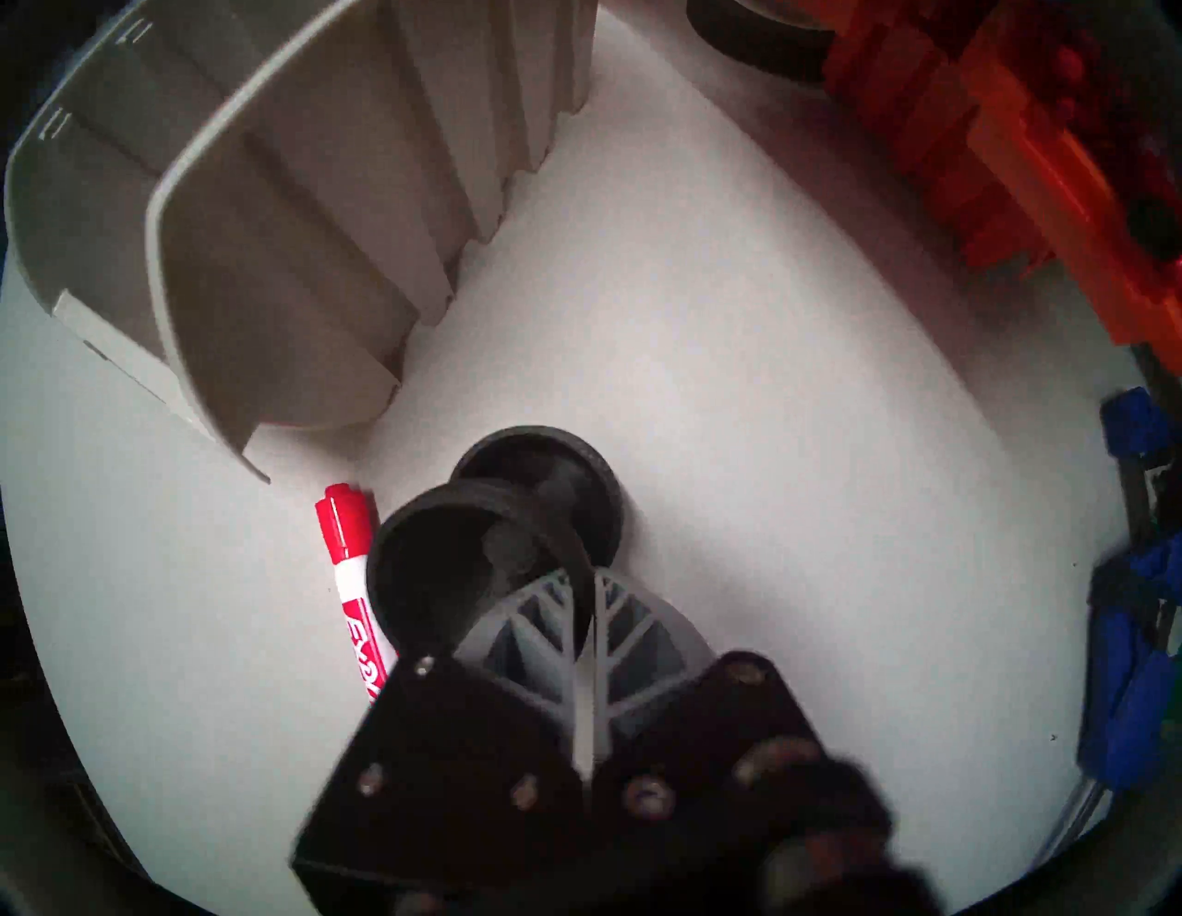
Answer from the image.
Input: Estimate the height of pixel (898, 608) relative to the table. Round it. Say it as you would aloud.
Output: zero inches
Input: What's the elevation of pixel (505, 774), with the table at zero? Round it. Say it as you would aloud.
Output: four inches
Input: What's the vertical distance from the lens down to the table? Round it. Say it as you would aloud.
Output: seven inches
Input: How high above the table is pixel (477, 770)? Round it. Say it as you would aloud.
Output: four inches
